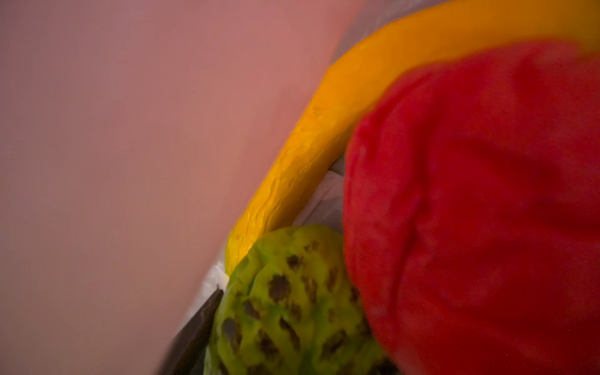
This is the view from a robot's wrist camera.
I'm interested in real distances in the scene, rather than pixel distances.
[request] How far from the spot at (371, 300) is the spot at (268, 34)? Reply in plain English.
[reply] The distance is about 17.0 centimeters.
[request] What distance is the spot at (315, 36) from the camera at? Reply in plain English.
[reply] Estimated at 13.1 centimeters.
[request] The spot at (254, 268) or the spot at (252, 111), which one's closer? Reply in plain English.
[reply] The spot at (254, 268) sits closer.
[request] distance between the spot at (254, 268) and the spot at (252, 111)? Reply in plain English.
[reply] I get 12.2 centimeters.
